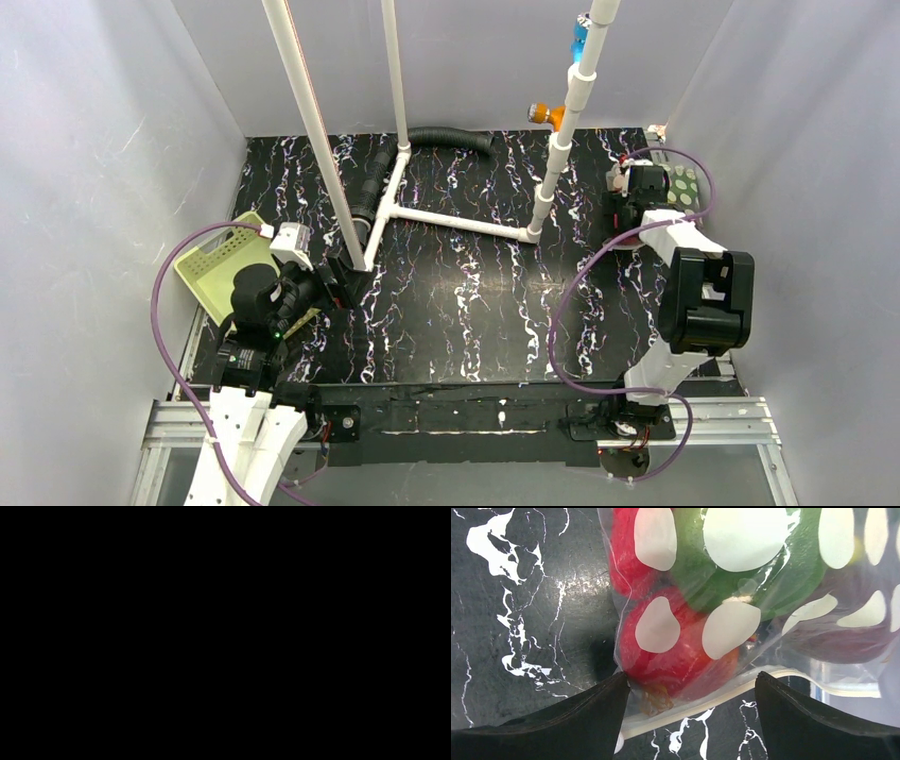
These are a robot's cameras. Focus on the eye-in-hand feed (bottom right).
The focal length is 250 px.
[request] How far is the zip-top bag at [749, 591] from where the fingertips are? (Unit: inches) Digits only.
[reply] 2.7
